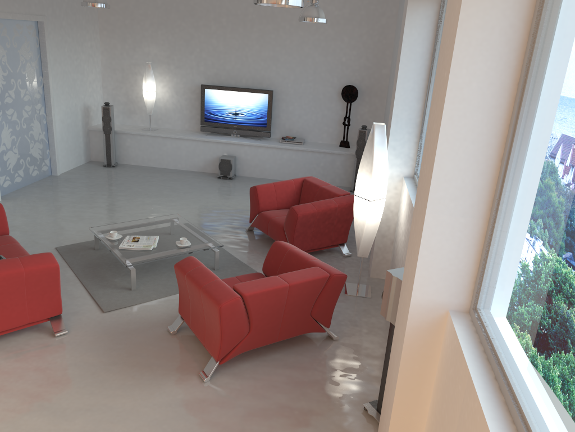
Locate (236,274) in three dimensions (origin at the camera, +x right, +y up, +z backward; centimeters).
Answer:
(-56, -64, -546)

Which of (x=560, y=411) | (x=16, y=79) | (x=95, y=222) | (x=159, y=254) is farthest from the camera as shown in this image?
(x=16, y=79)

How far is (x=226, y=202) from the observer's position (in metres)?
7.83

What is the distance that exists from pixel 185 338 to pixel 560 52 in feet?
11.5

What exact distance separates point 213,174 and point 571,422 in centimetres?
830

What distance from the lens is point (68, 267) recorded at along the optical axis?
5371mm

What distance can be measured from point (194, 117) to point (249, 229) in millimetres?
3894

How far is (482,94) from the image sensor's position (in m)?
2.24

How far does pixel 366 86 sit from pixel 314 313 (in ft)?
19.8

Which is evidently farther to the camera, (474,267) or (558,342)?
(474,267)

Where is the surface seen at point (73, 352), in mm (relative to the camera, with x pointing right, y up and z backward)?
(-1717, -1091, -3991)

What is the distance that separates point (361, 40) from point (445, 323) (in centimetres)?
727

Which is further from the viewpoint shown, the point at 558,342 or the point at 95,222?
the point at 95,222

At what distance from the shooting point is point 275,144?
357 inches

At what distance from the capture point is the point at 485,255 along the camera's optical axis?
7.98ft

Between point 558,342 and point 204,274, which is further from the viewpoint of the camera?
point 204,274

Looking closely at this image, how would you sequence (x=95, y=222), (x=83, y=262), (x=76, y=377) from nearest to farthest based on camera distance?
(x=76, y=377)
(x=83, y=262)
(x=95, y=222)

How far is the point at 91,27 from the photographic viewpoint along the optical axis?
916 centimetres

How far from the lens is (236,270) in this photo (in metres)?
5.55

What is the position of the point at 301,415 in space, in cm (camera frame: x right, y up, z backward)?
(10, -140, -349)

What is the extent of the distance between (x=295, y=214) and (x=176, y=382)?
247cm

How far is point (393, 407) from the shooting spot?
2.85m

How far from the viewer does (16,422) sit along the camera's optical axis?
10.7ft
